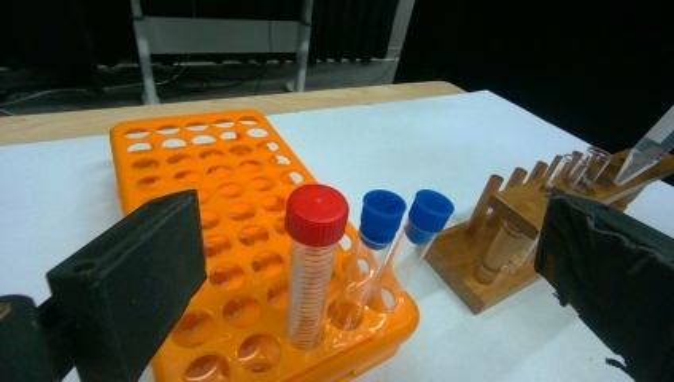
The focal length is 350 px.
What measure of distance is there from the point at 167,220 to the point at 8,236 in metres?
0.246

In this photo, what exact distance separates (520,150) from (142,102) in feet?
5.640

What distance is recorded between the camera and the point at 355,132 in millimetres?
428

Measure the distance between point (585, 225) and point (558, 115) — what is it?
44.85 inches

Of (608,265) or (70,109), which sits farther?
(70,109)

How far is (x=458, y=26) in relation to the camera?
1.277 meters

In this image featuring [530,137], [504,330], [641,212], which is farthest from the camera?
[530,137]

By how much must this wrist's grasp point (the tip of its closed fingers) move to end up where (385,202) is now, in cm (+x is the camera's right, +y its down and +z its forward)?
(0.9, -0.3, 1.9)

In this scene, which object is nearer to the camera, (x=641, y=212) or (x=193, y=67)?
(x=641, y=212)

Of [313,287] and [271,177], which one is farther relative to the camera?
[271,177]

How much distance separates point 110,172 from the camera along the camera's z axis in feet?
0.971

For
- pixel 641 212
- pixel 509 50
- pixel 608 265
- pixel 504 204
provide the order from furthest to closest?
pixel 509 50, pixel 641 212, pixel 504 204, pixel 608 265

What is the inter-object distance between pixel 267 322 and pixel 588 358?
0.724 feet

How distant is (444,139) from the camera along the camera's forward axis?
1.496 ft

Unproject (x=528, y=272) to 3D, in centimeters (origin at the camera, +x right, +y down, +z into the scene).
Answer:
(14.9, 6.3, 26.7)

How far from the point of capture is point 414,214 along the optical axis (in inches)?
5.50

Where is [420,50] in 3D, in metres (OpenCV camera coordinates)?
(0.356, -0.605, 1.472)

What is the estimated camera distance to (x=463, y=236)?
0.286 metres

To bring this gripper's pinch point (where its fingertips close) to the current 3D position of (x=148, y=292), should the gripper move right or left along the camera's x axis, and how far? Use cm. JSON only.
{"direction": "left", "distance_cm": 4.5}

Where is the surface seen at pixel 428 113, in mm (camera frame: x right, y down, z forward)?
(136, -116, 514)

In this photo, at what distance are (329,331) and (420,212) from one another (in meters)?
0.075

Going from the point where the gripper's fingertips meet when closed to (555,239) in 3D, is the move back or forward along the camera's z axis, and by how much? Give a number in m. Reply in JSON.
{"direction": "back", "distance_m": 0.035}

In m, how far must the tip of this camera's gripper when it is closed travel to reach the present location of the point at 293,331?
0.072

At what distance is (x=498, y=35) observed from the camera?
3.737ft

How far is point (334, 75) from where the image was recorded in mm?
2320

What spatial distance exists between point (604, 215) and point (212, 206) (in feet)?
0.653

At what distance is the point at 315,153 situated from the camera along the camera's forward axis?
0.376m
